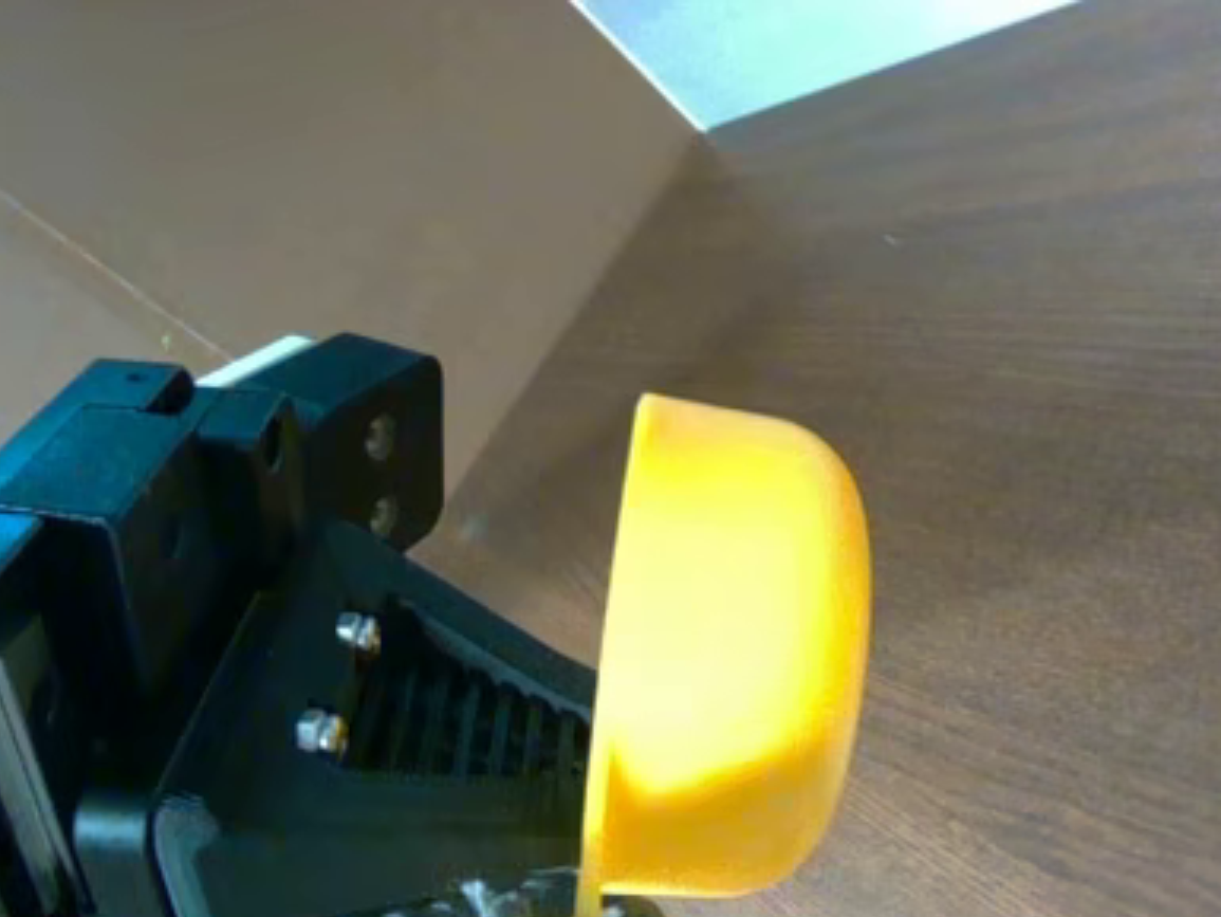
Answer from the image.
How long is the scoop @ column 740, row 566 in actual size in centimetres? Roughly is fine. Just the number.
5
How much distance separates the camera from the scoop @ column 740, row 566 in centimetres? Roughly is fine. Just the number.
10
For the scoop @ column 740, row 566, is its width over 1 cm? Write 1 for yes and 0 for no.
1
